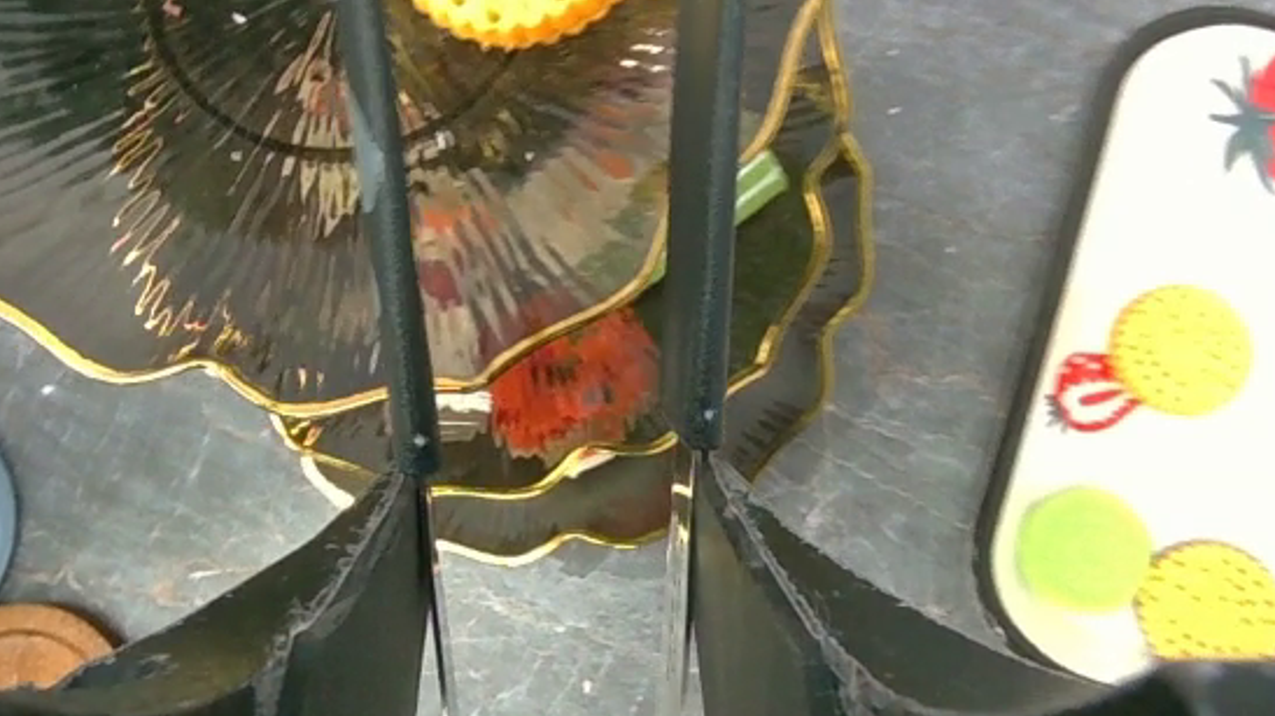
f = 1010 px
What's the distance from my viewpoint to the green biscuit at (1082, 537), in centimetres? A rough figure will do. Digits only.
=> 36
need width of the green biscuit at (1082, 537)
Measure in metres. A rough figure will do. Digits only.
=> 0.05
